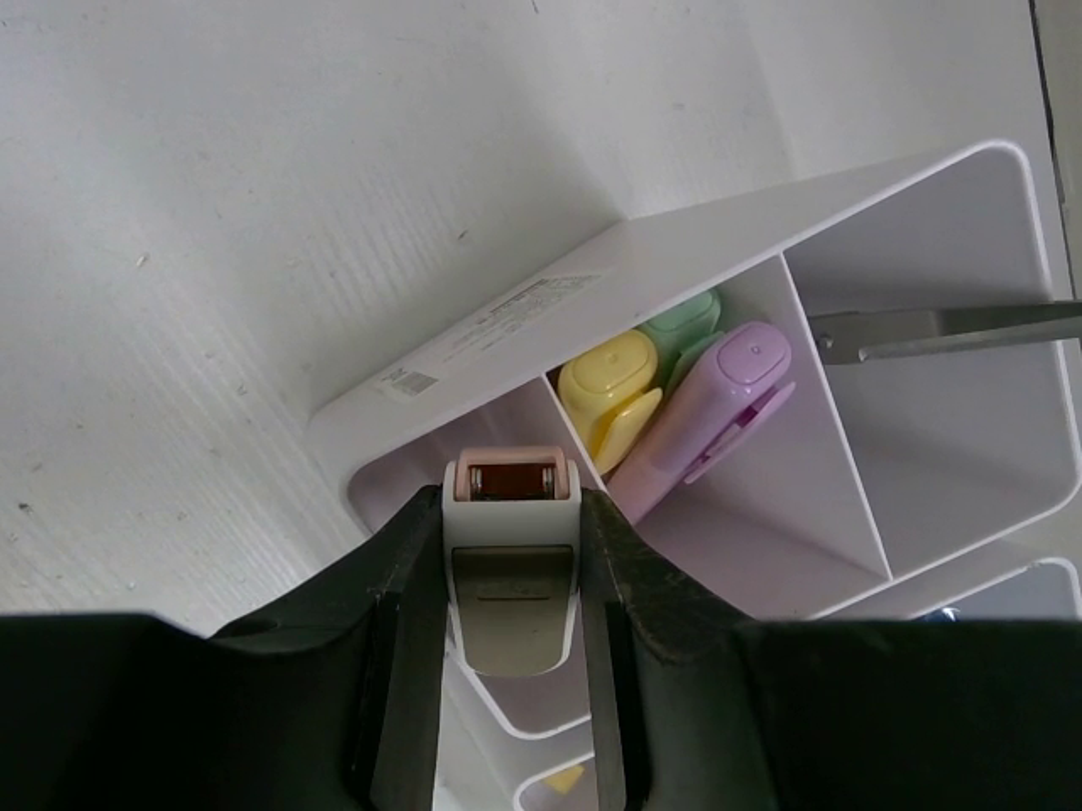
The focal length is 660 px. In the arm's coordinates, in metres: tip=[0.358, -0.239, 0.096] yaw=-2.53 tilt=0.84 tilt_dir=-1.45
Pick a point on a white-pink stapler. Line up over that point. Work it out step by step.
White-pink stapler: at (513, 541)
Where the gripper would land: (519, 487)
Gap right in the picture ≈ -0.011 m
Gap up in the picture ≈ -0.004 m
Picture right, in the arm's axes = (cos(yaw), sin(yaw)) = (cos(-2.53), sin(-2.53)) = (-0.819, -0.574)
Picture up, in the arm's axes = (-sin(yaw), cos(yaw)) = (0.574, -0.819)
Move = gap right × picture right + gap up × picture up = -0.011 × (-0.819, -0.574) + (-0.004) × (0.574, -0.819) = (0.007, 0.010) m
New position = tip + move = (0.358, -0.239) + (0.007, 0.010) = (0.365, -0.229) m
Length of the move = √(0.007² + 0.010²) = 0.012 m
Already lined up (within 0.02 m)? 0.012 < 0.02, so yes
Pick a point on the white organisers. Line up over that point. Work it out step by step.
White organisers: at (508, 321)
Where the gripper would land: (519, 487)
Gap right in the picture ≈ 0.016 m
Gap up in the picture ≈ 0.035 m
Picture right, in the arm's axes = (cos(yaw), sin(yaw)) = (cos(-2.53), sin(-2.53)) = (-0.819, -0.574)
Picture up, in the arm's axes = (-sin(yaw), cos(yaw)) = (0.574, -0.819)
Move = gap right × picture right + gap up × picture up = 0.016 × (-0.819, -0.574) + 0.035 × (0.574, -0.819) = (0.007, -0.038) m
New position = tip + move = (0.358, -0.239) + (0.007, -0.038) = (0.365, -0.277) m
Length of the move = √(0.007² + (-0.038)²) = 0.039 m
Already lined up (within 0.02 m)? 0.039 ≥ 0.02, so no
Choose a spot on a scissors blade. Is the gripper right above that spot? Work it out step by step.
Scissors blade: at (947, 332)
Where the gripper would land: (519, 487)
Gap right in the picture ≈ 0.097 m
Gap up in the picture ≈ 0.034 m
Picture right, in the arm's axes = (cos(yaw), sin(yaw)) = (cos(-2.53), sin(-2.53)) = (-0.819, -0.574)
Picture up, in the arm's axes = (-sin(yaw), cos(yaw)) = (0.574, -0.819)
Move = gap right × picture right + gap up × picture up = 0.097 × (-0.819, -0.574) + 0.034 × (0.574, -0.819) = (-0.060, -0.084) m
New position = tip + move = (0.358, -0.239) + (-0.060, -0.084) = (0.298, -0.323) m
Length of the move = √((-0.060)² + (-0.084)²) = 0.103 m
Lined up (within 0.02 m)? 0.103 ≥ 0.02, so no
